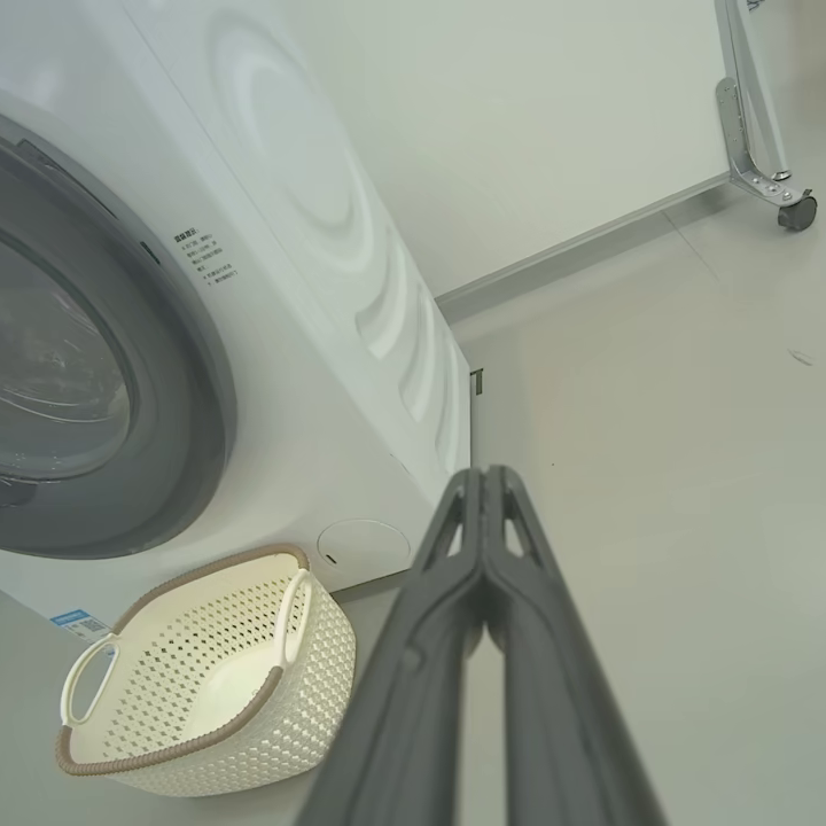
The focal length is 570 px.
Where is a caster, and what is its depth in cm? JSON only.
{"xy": [797, 213], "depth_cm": 91.1}
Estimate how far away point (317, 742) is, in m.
0.527
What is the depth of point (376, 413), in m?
0.547
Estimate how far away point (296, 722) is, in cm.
50.7
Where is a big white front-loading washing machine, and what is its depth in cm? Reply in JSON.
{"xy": [84, 376], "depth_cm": 54.7}
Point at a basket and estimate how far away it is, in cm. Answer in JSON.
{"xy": [257, 712], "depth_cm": 46.8}
